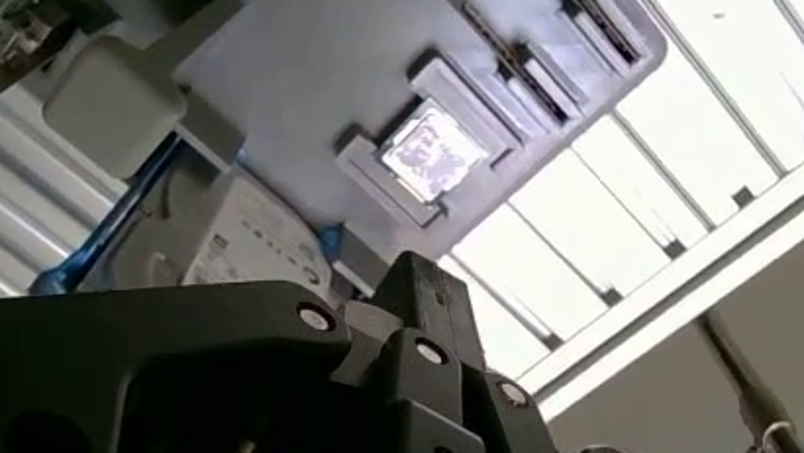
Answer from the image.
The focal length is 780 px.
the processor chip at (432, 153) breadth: 0.04 m
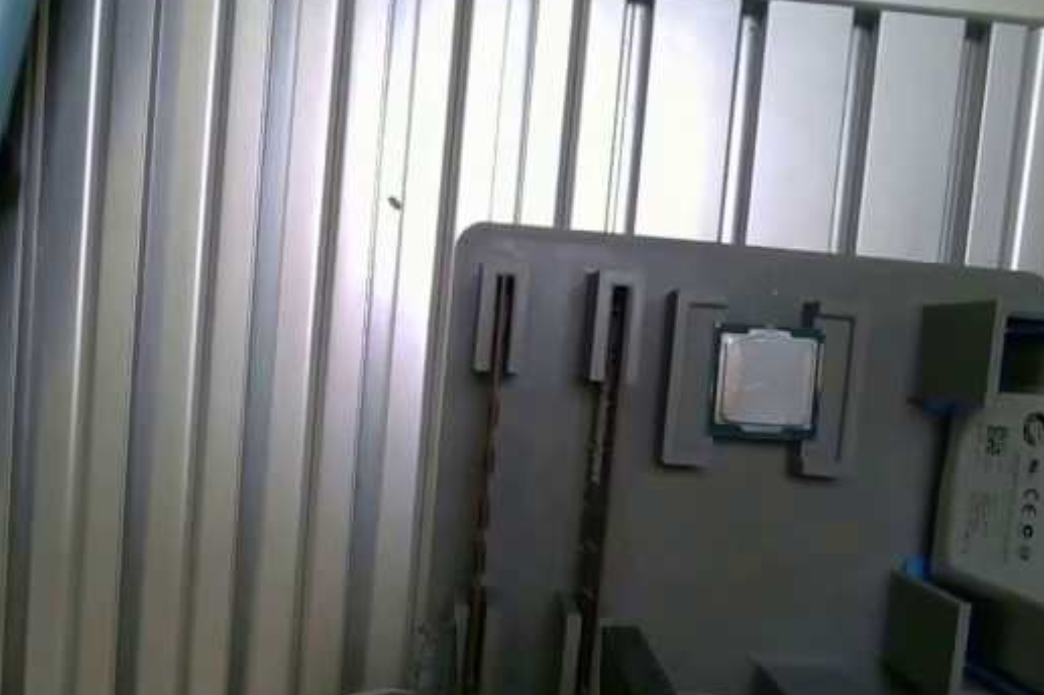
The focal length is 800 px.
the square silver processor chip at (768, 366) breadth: 0.03 m
